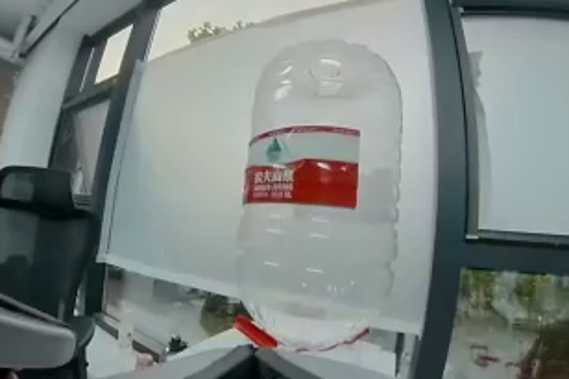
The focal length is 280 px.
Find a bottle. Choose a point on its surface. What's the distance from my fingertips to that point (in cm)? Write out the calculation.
Where the fingertips would meet: at (236, 350), depth ~ 10.7 cm
Bottle: at (318, 243), depth ~ 31.7 cm
Forward = object depth - fingertip depth = 31.7 - 10.7 = 21.0 cm
Right of the fingertips ~ 8.2 cm
Down from the fingertips ~ -2.5 cm
Straight-line distance = sqrt(forward**2 + right**2 + down**2) = sqrt(21.0**2 + 8.2**2 + (-2.5)**2) = 22.7 cm
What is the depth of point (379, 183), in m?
0.327
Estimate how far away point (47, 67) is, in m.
1.817
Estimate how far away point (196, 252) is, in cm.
117.8
